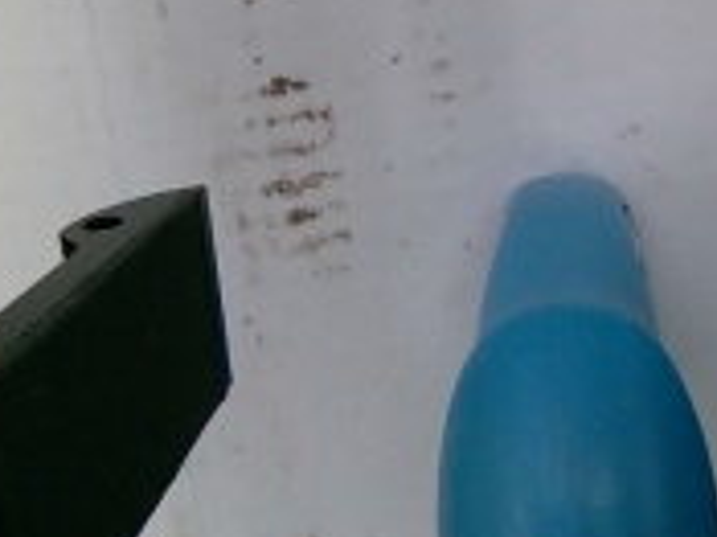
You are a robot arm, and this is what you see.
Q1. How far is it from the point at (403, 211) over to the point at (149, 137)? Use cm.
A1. roughly 9.1cm

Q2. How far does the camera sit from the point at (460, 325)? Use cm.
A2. Maybe 32.0cm.

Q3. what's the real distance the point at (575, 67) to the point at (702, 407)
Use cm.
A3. Just about 13.0cm.

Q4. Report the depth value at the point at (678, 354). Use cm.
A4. About 30.5cm.

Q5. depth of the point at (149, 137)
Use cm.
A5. I'd estimate 32.6cm.

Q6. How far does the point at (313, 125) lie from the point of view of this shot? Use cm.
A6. Roughly 31.2cm.

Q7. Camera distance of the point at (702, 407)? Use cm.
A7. Estimated at 30.8cm.

